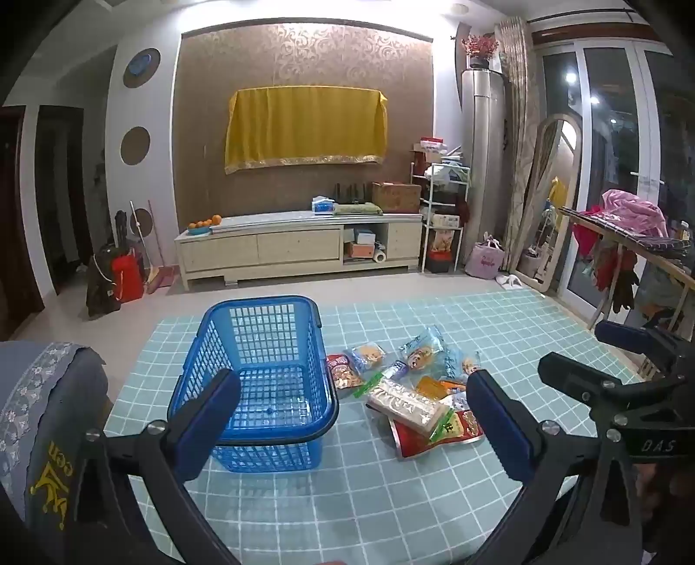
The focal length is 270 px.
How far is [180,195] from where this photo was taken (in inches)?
63.88

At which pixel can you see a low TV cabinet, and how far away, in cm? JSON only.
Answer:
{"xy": [299, 244], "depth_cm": 167.2}

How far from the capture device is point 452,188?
5.685ft

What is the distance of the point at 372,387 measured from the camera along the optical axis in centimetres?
36.8

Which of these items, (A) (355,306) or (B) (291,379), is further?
(A) (355,306)

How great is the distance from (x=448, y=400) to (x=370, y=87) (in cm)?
207.3

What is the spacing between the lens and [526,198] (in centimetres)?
178.0

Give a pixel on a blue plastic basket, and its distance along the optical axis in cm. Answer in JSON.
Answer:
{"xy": [256, 383], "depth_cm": 41.5}

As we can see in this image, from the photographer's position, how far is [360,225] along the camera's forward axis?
1806mm

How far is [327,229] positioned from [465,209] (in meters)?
1.002

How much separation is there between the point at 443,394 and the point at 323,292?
1310mm

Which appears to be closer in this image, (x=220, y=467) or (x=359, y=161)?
(x=220, y=467)

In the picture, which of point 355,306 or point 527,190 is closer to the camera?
point 355,306

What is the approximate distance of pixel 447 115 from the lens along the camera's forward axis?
1764mm

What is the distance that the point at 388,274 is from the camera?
1.876 meters

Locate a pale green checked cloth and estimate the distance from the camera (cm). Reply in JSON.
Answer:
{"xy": [391, 500], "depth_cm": 24.5}

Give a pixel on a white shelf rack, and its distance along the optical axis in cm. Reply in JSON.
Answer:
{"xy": [441, 227], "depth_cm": 179.2}

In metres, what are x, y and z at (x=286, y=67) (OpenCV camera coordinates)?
(-0.464, -1.598, 1.361)

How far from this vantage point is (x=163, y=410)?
1.072 ft

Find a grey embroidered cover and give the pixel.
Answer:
(35, 416)

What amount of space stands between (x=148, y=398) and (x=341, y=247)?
1523mm

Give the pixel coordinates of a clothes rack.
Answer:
(629, 244)

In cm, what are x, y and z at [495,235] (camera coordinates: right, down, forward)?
(118.7, -46.3, 195.2)
